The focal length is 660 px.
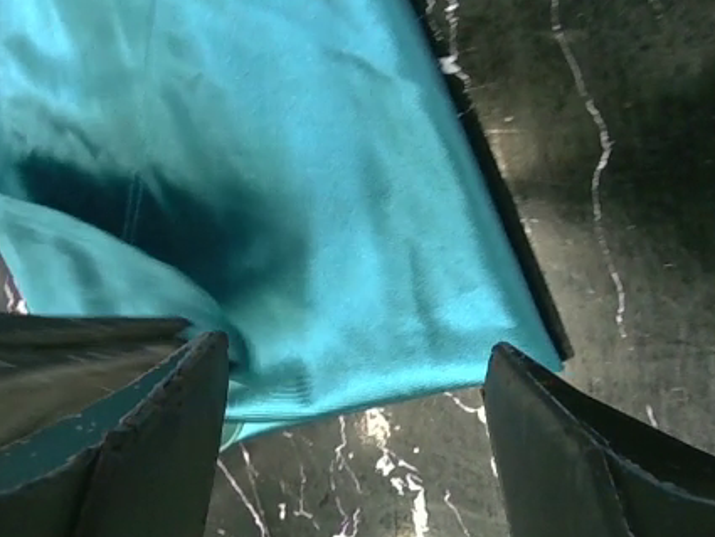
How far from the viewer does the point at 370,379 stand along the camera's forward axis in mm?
230

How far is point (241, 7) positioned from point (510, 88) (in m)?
0.098

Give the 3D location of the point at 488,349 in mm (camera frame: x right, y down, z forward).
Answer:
(40, 25, 203)

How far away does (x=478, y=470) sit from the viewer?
233 millimetres

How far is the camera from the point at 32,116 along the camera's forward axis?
302mm

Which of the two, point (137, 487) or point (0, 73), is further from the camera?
point (0, 73)

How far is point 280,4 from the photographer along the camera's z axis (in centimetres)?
21.4

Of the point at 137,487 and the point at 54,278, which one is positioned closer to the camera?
the point at 137,487

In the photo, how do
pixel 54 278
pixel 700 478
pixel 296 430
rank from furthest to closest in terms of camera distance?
pixel 54 278
pixel 296 430
pixel 700 478

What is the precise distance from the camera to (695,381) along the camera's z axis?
184 mm

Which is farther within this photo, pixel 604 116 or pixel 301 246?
pixel 301 246

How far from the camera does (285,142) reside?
229 mm

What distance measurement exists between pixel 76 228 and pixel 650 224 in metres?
0.221

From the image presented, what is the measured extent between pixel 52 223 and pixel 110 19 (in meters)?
0.090

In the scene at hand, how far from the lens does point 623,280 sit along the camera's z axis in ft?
0.613

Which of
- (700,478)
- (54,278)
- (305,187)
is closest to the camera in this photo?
(700,478)

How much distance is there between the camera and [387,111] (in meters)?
0.201

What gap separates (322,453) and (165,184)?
12.8 cm

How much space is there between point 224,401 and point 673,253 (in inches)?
4.88

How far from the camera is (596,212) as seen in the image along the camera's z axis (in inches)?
7.29

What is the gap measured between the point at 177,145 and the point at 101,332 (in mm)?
106

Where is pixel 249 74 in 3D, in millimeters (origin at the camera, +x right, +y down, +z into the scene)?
(-38, -67, 229)

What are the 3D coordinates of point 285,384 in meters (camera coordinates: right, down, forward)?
(-0.028, 0.044, 0.252)
